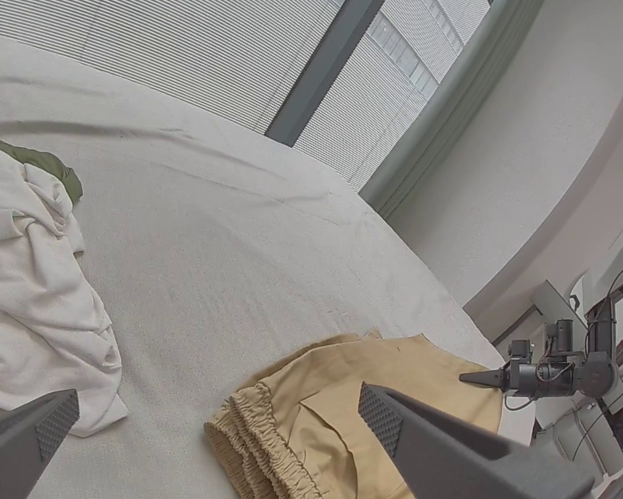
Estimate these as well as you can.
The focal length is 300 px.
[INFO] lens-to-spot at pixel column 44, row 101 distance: 37 centimeters
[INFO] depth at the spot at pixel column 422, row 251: 202 centimeters
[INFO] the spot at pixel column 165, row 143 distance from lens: 54 centimeters
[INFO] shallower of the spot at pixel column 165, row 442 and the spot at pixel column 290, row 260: The spot at pixel column 165, row 442
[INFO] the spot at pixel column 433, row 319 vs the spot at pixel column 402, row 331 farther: The spot at pixel column 433, row 319
